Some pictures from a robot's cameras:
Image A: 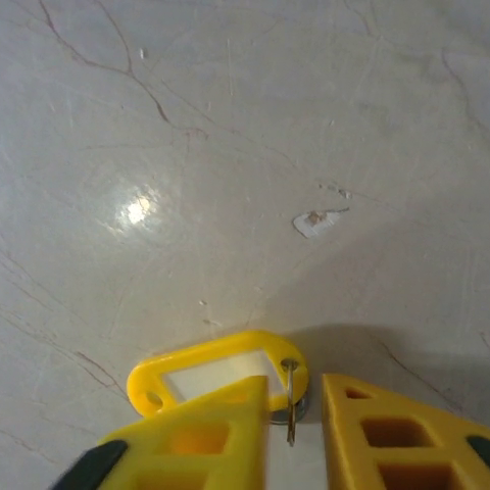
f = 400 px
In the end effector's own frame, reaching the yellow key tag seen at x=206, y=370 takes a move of 2 centimetres left, 0 centimetres up and 1 centimetre forward.
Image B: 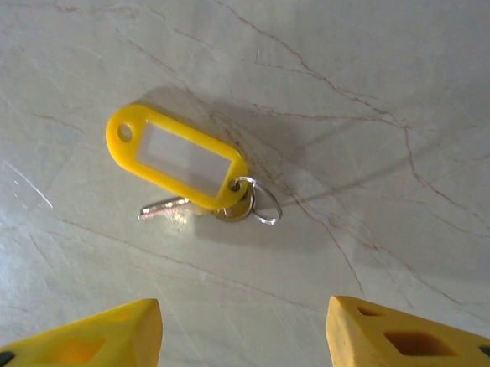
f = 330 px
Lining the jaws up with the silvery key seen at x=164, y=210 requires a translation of 3 centimetres left and 2 centimetres up.
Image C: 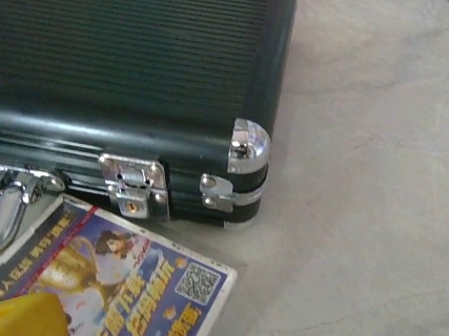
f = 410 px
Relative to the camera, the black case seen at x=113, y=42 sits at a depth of 19 centimetres.
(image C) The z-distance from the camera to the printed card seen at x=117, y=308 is 15 centimetres.
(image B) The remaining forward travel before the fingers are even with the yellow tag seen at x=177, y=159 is 3 centimetres.
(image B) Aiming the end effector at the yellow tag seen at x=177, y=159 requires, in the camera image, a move up.
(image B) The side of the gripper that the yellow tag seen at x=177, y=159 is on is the left.
